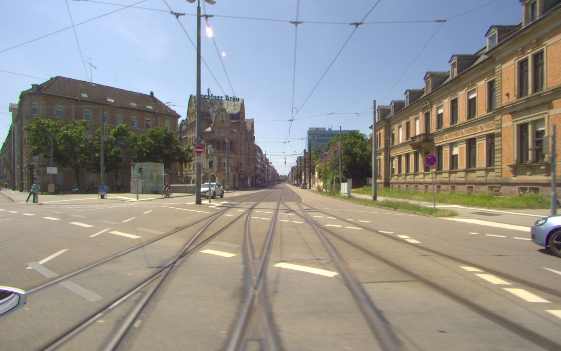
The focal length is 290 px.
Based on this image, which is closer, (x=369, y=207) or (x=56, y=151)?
(x=369, y=207)

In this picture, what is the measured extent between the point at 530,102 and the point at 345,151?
4124 cm

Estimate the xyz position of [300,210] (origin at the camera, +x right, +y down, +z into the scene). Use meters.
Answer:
(1.13, 1.62, 16.23)

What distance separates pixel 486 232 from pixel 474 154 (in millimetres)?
19809

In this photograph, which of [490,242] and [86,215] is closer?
[490,242]

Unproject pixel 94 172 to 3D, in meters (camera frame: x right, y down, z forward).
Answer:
(-33.59, -1.46, 51.67)

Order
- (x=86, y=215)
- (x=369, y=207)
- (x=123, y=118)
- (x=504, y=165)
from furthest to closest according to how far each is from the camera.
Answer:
(x=123, y=118) > (x=504, y=165) > (x=369, y=207) > (x=86, y=215)

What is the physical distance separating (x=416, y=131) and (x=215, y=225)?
33.3m

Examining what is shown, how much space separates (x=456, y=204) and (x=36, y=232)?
2118cm

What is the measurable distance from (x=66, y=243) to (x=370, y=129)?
50.1 metres

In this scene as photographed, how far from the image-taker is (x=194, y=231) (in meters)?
9.05

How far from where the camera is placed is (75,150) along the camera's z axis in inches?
1637

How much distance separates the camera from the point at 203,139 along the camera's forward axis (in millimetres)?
76137

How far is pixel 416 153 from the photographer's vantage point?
1439 inches

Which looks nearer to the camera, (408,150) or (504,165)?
(504,165)

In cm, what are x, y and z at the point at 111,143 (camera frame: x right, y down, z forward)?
(-2840, -595, 4797)

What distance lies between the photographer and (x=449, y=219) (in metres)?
13.2

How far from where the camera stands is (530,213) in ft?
45.9

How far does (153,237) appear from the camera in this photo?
8.11 m

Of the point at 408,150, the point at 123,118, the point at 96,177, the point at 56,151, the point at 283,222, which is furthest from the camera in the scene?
the point at 123,118

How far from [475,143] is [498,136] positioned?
4556mm

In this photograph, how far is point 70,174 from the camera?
49045 millimetres

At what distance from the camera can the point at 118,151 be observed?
49.3 m
